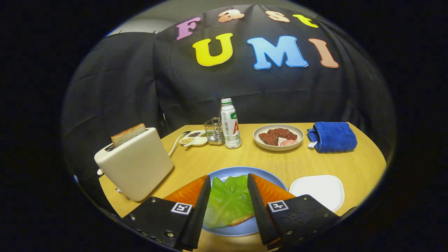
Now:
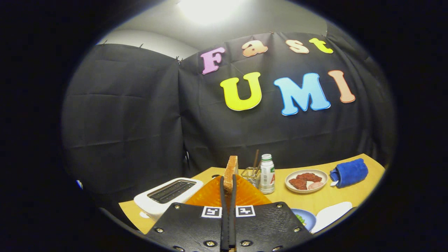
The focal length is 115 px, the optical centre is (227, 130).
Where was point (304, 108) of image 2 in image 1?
[278, 64]
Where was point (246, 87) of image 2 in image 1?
[217, 45]
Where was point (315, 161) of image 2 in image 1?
[292, 120]
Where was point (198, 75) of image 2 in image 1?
[172, 41]
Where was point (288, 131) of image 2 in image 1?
[261, 85]
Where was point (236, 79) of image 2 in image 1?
[208, 40]
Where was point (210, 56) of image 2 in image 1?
[185, 25]
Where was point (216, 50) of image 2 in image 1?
[192, 19]
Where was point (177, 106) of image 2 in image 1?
[151, 71]
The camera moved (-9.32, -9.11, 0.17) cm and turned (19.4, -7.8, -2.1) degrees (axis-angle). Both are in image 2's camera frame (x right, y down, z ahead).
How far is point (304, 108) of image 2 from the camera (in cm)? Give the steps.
In image 1: (278, 64)
Lens distortion: too large to triangulate
Depth by eye ≈ 60.8 cm
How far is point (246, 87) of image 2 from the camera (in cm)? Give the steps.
In image 1: (217, 45)
Lens distortion: too large to triangulate
Depth by eye ≈ 80.3 cm
